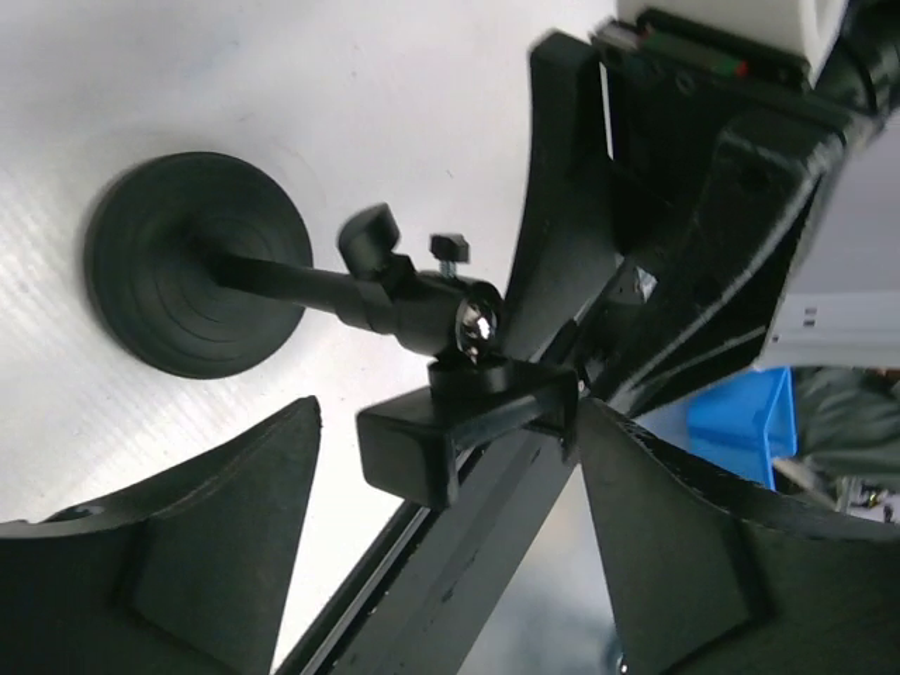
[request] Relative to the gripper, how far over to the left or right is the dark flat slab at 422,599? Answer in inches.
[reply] left by 0.9
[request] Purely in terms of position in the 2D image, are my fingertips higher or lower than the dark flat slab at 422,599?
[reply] Higher.
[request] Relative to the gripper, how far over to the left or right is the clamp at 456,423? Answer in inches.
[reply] right by 0.1
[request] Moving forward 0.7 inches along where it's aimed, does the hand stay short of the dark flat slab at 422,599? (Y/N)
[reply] Y.
